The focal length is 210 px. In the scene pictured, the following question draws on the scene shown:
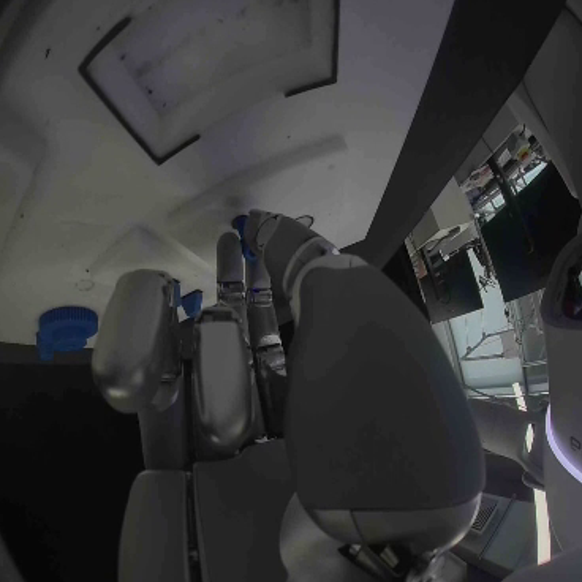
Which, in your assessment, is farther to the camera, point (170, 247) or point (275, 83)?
point (170, 247)

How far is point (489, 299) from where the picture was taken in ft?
8.019

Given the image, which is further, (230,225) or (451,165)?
(451,165)

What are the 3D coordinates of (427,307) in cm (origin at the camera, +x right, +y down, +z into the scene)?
(120.5, 10.0, 163.8)

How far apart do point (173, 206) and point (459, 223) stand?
5.792 ft

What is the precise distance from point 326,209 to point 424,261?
167.3 cm

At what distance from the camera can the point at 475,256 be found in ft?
8.311

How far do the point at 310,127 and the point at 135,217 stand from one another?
10.0cm

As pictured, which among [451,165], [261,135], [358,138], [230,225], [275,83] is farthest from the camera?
[451,165]

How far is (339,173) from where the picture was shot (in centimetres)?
12.8

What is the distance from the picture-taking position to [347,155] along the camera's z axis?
115 mm

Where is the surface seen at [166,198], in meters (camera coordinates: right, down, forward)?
(-0.065, -0.040, 0.099)

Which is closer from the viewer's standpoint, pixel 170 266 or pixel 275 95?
pixel 275 95

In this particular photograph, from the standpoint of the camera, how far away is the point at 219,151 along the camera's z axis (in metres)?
0.090

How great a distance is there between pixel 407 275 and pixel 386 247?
123.0 cm

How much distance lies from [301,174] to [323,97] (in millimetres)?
41

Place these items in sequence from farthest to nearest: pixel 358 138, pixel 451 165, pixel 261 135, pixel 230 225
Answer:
pixel 451 165
pixel 230 225
pixel 358 138
pixel 261 135

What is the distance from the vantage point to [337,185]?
0.462 ft

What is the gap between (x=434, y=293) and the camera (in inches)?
60.72

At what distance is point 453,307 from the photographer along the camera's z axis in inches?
53.30

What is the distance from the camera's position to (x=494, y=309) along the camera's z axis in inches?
93.20

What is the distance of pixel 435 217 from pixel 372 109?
4.873 ft

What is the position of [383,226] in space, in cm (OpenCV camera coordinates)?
(11.8, -6.8, 25.5)
